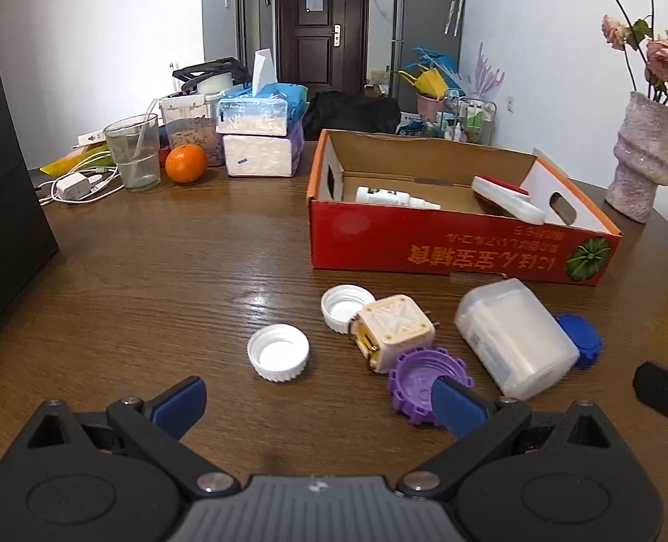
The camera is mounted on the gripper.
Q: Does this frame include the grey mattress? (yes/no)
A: no
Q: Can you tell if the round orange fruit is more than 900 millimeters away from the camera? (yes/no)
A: no
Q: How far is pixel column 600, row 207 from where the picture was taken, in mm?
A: approx. 520 millimeters
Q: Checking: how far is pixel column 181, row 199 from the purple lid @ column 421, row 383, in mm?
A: approx. 385 millimeters
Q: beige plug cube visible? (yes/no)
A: yes
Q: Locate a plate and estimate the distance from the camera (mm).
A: not in frame
